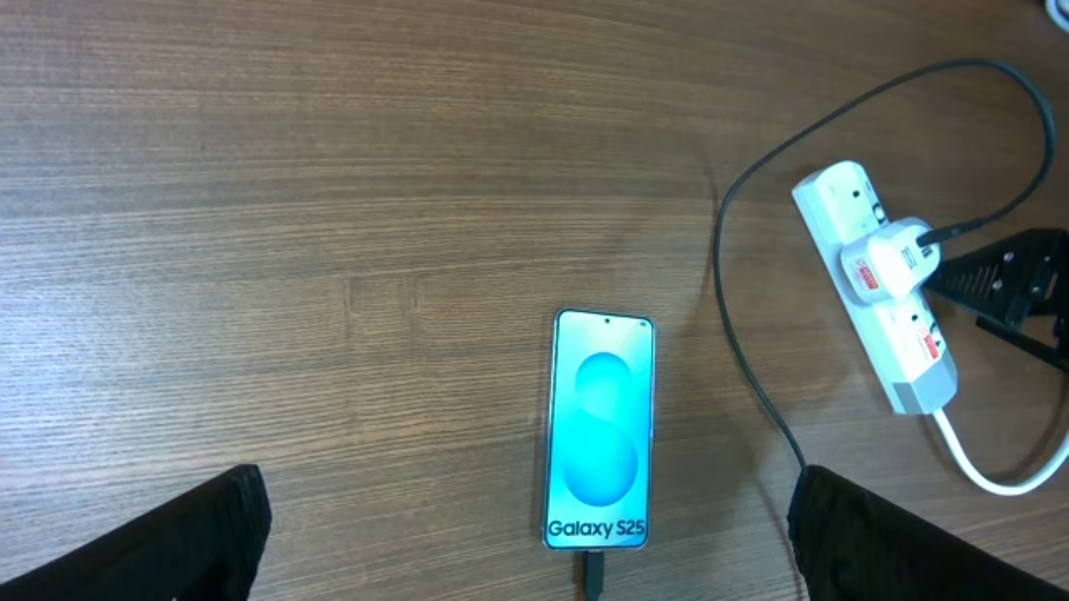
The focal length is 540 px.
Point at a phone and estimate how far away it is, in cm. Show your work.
Position in the image: (598, 464)
Edges: (595, 548), (604, 314)
Size in pixels = √((604 - 595)² + (548 - 314)²) = 234 px
Actual size ≈ 14.4 cm
Distance = focal length · actual size / size in pixels = 540 · 14.4 / 234 = 33.2 cm
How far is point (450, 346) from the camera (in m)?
0.326
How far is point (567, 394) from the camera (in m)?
0.338
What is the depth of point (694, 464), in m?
0.369
